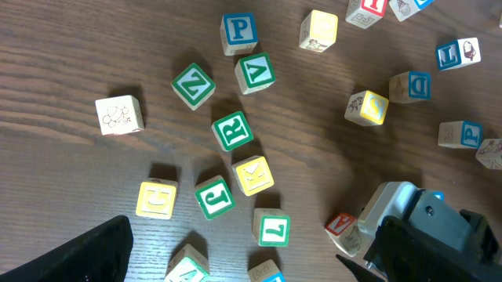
<question>If the blue-framed wooden cube at [238, 27] slides right in the image, does the sideways gap between it and the dog cube at [118, 109] get smaller?</question>
<answer>no</answer>
<question>If the arm carries something sideways from the blue-framed wooden cube at [238, 27] to the dog cube at [118, 109], which direction does it move across the picture, right or left?</question>
<answer>left</answer>
